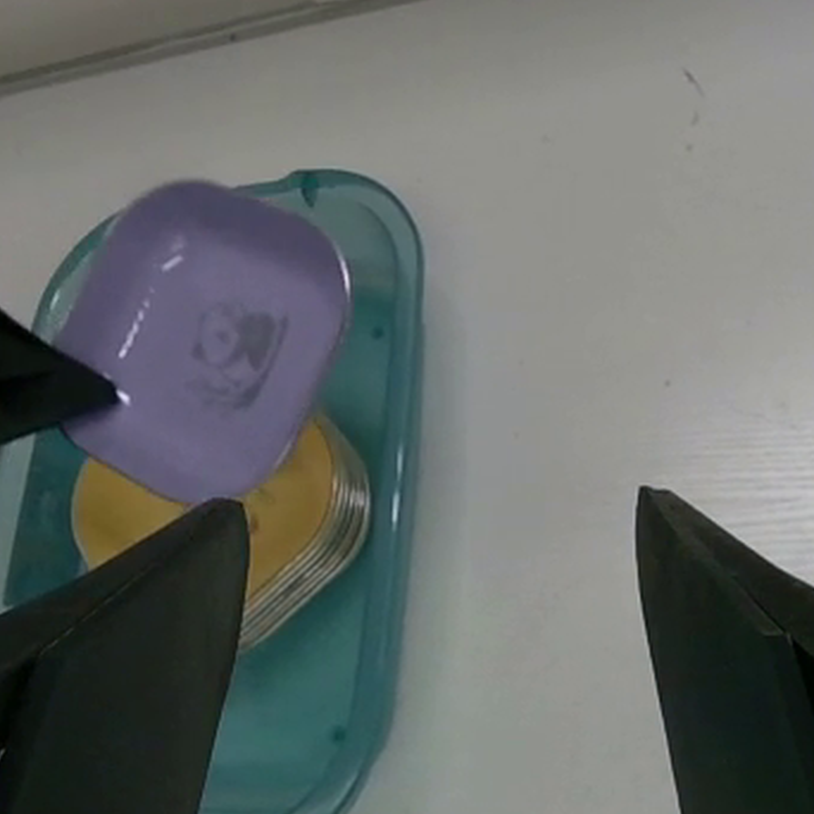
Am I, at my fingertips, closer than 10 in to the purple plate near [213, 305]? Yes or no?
No.
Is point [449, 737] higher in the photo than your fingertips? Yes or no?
No.
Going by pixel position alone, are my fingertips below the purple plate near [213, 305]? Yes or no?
Yes.
